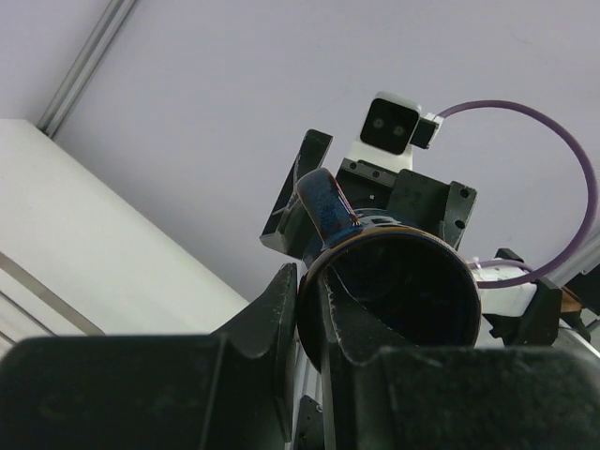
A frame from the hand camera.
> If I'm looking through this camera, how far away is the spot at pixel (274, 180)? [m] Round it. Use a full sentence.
Along the camera's viewing axis, the spot at pixel (274, 180) is 0.78 m out.
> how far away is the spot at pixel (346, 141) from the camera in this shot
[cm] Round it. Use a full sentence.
From where the picture was taken, the spot at pixel (346, 141) is about 75 cm away.
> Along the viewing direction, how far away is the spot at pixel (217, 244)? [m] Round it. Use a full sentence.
The spot at pixel (217, 244) is at a depth of 0.82 m.
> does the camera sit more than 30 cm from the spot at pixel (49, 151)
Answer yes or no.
yes
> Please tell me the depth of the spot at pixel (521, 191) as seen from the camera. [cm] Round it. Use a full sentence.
The range from the camera to the spot at pixel (521, 191) is 75 cm.
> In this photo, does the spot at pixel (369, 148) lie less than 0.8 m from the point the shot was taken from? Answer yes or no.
yes
